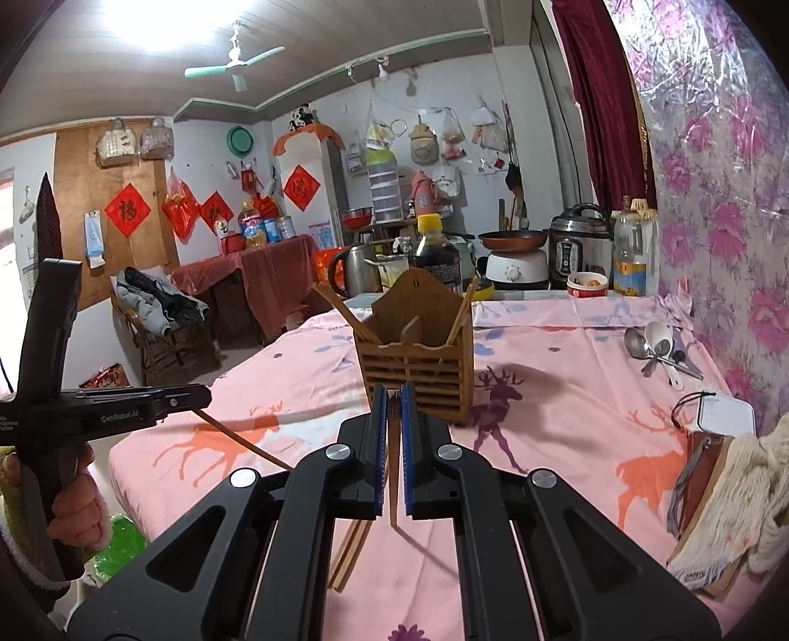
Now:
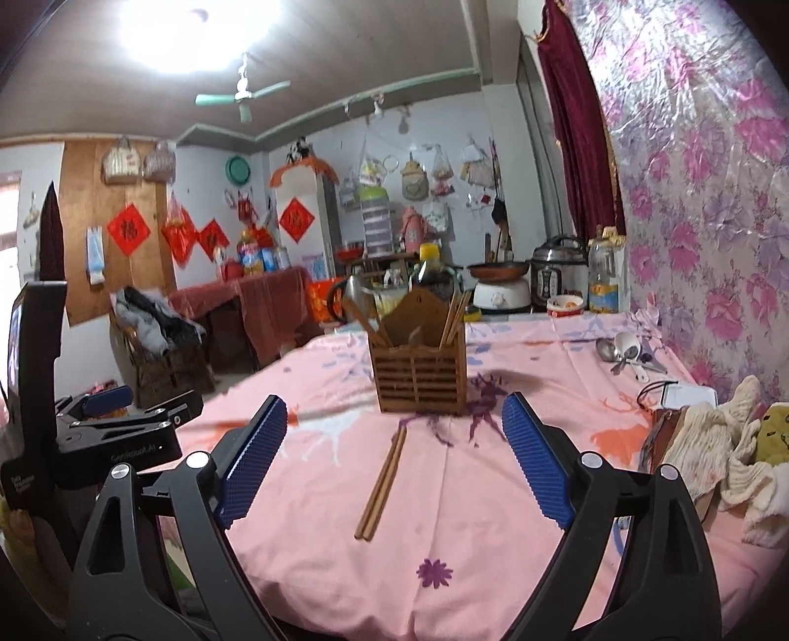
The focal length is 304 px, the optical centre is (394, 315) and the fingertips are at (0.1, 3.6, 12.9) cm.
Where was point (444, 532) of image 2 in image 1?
[427, 589]
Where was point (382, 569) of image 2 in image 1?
[350, 631]
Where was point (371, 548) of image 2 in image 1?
[340, 602]
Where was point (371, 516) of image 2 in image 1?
[345, 559]
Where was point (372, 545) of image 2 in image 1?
[341, 598]
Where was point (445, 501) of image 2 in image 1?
[434, 546]
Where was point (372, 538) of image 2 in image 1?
[343, 589]
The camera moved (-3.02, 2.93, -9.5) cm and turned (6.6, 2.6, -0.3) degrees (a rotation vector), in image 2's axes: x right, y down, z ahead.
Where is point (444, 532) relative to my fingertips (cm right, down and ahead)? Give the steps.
Same point in image 1: (427, 589)
Lens distortion: too large to triangulate
Depth by eye ~ 23.9 cm
Right of the camera ~ 4.9 cm
Down from the camera ~ 21.2 cm
From the fingertips = (right, down, depth) - fingertips = (4.9, 21.2, 23.9) - (0.1, 3.6, 12.9) = (4.8, 17.6, 11.0) cm
Between the fingers? no
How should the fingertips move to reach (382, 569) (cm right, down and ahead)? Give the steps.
Same point in image 1: (350, 631)
Lens distortion: too large to triangulate
Depth by eye ~ 20.1 cm
Right of the camera ~ -1.1 cm
Down from the camera ~ 22.8 cm
From the fingertips = (right, down, depth) - fingertips = (-1.1, 22.8, 20.1) - (0.1, 3.6, 12.9) = (-1.2, 19.2, 7.2) cm
Between the fingers? no
